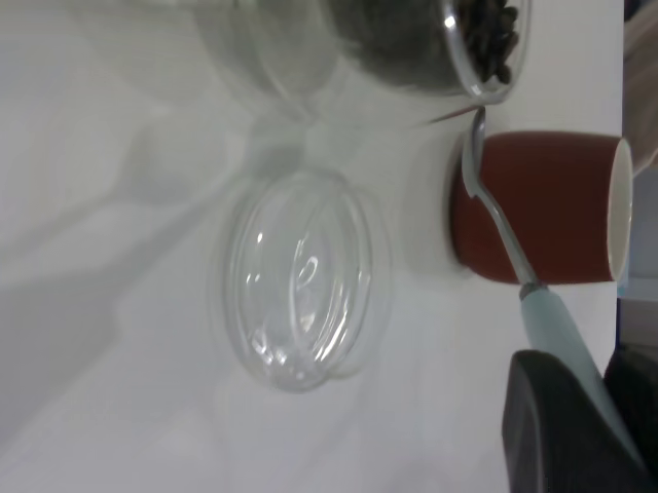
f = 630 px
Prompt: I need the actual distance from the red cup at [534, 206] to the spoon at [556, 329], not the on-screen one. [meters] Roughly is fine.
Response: The distance is about 0.22m.

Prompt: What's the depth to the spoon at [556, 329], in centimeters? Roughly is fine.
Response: Looks like 14cm.

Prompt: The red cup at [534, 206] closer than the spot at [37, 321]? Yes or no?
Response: no

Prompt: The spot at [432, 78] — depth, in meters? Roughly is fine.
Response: About 0.20m.

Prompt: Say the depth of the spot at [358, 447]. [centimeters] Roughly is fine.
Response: Depth: 31cm.

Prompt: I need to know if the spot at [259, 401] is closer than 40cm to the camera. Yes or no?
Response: yes

